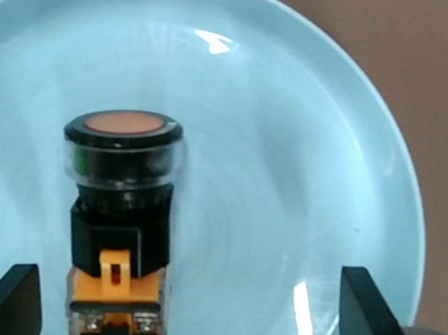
Input: In the gripper's frame, where vertically is the blue plate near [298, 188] compared with the gripper's line of pointing?
(1) down: 0.031 m (2) up: 0.031 m
Output: 2
Input: From the fingertips, how far forward (along the gripper axis) is the blue plate?
(1) 0.032 m (2) 0.015 m (3) 0.066 m
Output: 2
Input: The blue plate right of the gripper?
(1) No (2) Yes
Output: 2
